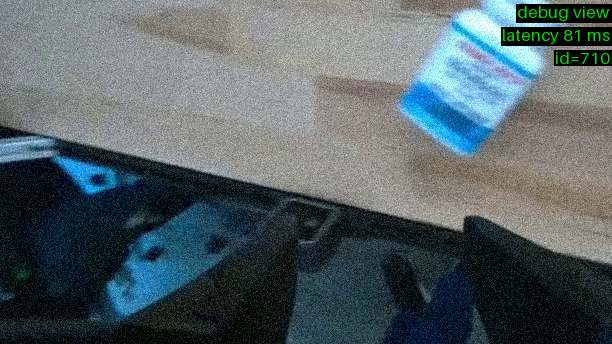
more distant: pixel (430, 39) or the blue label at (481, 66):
pixel (430, 39)
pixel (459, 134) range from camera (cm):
21
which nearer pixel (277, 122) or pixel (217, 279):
pixel (217, 279)
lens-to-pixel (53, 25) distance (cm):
38
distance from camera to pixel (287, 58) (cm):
28
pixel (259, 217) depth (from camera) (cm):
33
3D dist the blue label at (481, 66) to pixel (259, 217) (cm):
20
